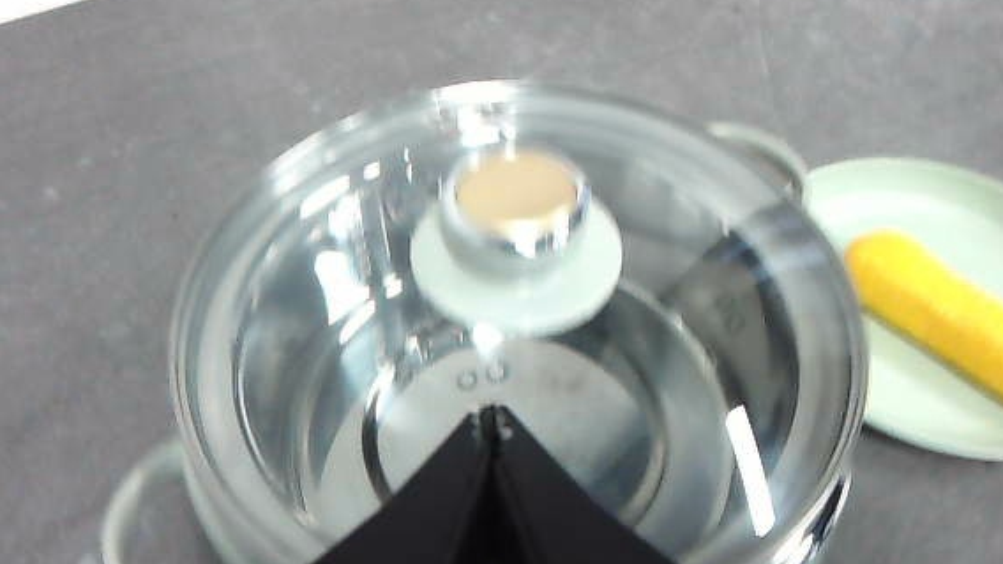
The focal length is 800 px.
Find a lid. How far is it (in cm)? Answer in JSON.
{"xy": [565, 257], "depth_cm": 24.5}
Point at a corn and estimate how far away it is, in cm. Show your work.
Location: (906, 287)
Edge pixels: (931, 350), (974, 287)
Apparent size = sqrt((974 - 931)**2 + (350 - 287)**2) = 76 px
Real size ~ 4.0 cm
Depth = focal length * real size / apparent size = 800 * 4.0 / 76 = 42.1 cm
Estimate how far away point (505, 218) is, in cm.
24.2
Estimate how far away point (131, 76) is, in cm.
61.8
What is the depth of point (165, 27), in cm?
66.1
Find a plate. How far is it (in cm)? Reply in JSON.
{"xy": [977, 221], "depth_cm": 48.6}
